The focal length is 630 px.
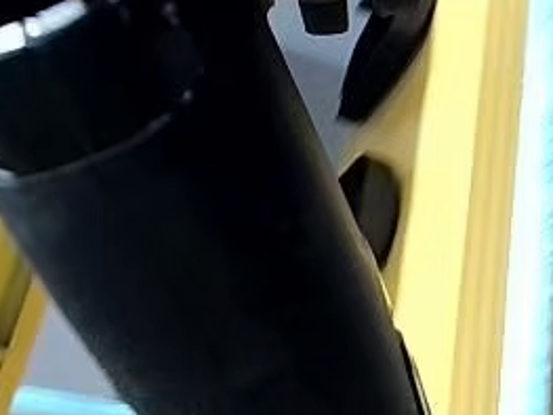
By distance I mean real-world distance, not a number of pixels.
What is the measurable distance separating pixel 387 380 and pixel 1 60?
0.06 m

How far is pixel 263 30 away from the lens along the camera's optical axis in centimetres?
6.9

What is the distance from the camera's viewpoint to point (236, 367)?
74 mm

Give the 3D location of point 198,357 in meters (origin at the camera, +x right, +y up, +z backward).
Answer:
(-0.009, -0.017, -0.073)

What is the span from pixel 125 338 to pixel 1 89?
29mm

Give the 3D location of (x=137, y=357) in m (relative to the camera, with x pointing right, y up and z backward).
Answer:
(-0.015, -0.016, -0.072)

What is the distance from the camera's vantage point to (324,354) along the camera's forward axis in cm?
7.7

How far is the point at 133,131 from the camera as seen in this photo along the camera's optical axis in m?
0.06

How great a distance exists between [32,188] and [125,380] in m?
0.03

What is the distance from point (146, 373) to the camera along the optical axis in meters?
0.07

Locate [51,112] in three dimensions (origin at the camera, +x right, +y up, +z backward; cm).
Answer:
(-2.1, 0.9, -6.1)

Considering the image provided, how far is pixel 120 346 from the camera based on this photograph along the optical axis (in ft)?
0.24

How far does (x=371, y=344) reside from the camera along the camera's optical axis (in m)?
0.08

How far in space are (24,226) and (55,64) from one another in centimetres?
1.8

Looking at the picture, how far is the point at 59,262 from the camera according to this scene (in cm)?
6.8

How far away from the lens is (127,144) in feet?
0.20
